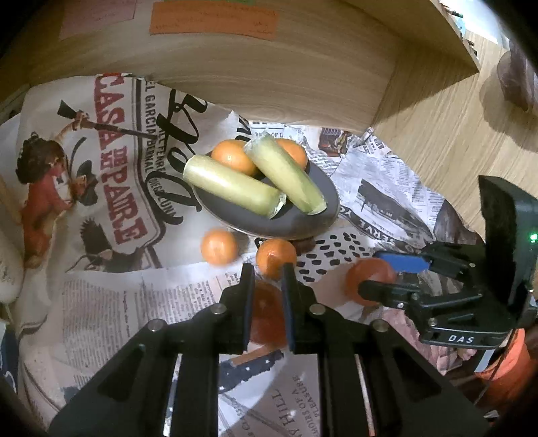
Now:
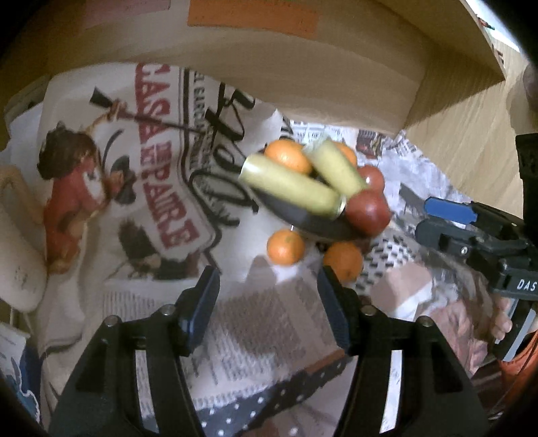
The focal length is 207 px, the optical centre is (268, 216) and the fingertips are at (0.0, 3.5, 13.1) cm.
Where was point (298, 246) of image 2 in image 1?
[230, 242]
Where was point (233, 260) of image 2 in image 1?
[173, 254]
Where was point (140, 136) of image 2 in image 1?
[100, 143]
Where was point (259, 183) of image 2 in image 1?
[198, 182]
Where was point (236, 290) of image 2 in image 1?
[171, 282]
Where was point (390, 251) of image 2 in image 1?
[337, 249]
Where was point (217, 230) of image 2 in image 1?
[161, 227]
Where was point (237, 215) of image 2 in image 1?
[182, 214]
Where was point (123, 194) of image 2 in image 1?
[86, 195]
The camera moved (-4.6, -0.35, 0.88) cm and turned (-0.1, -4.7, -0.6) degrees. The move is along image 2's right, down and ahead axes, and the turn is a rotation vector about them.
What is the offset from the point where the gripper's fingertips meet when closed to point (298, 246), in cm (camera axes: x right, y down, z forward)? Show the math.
In image 1: (230, 242)
Lens distortion: small
Corrected for the turn = (230, 242) rotated by (0.1, 4.7, 0.6) degrees = (247, 241)
Shift in x = 247 − 298 = -51 px
Pixels from centre = 247 − 268 = -21 px
Depth = (focal length × move right − pixels from centre × move ahead) / shift = (207 × (-4.6) − (-21) × 0.88) / (-51) = (-952.2 − (-18.48)) / (-51) = -933.72 / (-51) = 18.3 cm
Right of the camera = (x − centre x) × depth / focal length = (298 − 268) × 18.3 / 207 = 2.7 cm
Down from the camera = (y − centre y) × depth / focal length = (246 − 216) × 18.3 / 207 = 2.7 cm
Offset = (right, down, depth) − fingertips = (2.7, 2.7, 18.3) − (0.0, 3.5, 13.1) = (2.7, -0.8, 5.2) cm
Is that point where the fingertips would close? no
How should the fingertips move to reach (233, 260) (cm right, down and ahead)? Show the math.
In image 1: (173, 254)
Lens distortion: too large to triangulate
Estimated depth ≈ 18.1 cm
Right of the camera = (x − centre x) × depth / focal length = (233 − 268) × 18.1 / 207 = -3.1 cm
Down from the camera = (y − centre y) × depth / focal length = (260 − 216) × 18.1 / 207 = 3.8 cm
Offset = (right, down, depth) − fingertips = (-3.1, 3.8, 18.1) − (0.0, 3.5, 13.1) = (-3.1, 0.3, 5.0) cm
Is that point where the fingertips would close? no
